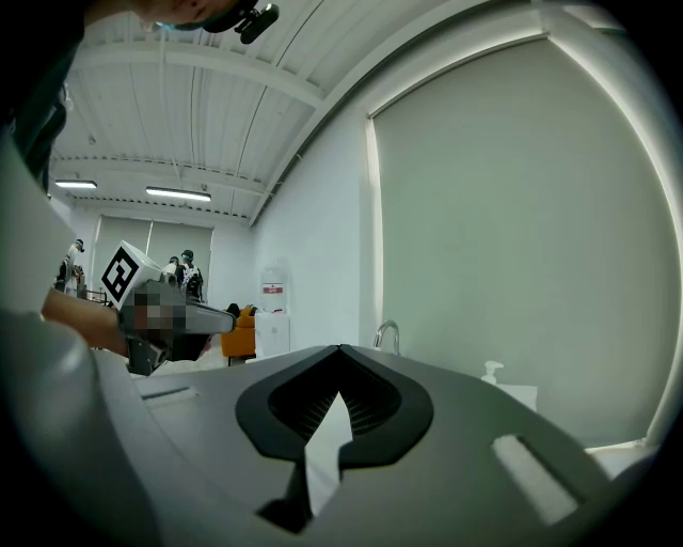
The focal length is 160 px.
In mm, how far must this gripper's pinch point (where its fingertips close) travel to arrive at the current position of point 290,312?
1534

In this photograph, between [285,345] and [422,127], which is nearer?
[422,127]

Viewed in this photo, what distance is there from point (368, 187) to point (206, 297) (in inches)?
181.40

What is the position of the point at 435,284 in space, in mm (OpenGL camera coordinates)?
(418, -72, -671)

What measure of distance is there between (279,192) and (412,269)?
2.406 m

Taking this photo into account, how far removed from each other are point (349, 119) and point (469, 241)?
1278 millimetres

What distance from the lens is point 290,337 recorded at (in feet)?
4.847

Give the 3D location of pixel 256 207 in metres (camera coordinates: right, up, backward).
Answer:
(-1.844, 1.298, -3.075)

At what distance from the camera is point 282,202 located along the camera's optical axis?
2.104 meters

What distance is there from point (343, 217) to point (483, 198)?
74.9cm

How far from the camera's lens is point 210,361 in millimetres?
1744

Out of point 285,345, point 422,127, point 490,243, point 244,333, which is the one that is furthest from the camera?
point 244,333

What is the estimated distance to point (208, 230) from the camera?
350.0 centimetres

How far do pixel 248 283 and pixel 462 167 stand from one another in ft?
15.223

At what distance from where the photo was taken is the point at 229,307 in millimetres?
2406

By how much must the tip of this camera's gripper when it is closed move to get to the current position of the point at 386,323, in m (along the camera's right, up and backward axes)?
(0.156, -0.134, -0.424)

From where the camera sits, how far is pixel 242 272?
3.871 m

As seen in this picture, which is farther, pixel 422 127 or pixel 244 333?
pixel 244 333

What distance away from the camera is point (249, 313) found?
281.3 centimetres

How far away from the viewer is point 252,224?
13.323 ft

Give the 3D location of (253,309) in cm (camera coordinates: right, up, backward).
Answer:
(-184.5, -83.0, -301.4)

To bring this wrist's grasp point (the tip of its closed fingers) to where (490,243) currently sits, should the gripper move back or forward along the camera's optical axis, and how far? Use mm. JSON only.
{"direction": "forward", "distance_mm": 394}

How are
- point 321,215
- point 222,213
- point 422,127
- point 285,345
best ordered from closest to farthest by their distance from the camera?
1. point 422,127
2. point 321,215
3. point 285,345
4. point 222,213

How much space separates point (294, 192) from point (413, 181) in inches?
56.25

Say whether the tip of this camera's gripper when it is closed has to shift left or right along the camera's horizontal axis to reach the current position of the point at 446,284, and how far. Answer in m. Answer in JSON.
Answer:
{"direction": "right", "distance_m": 0.457}

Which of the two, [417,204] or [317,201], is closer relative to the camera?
[417,204]

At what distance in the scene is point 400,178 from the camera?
2.768 ft
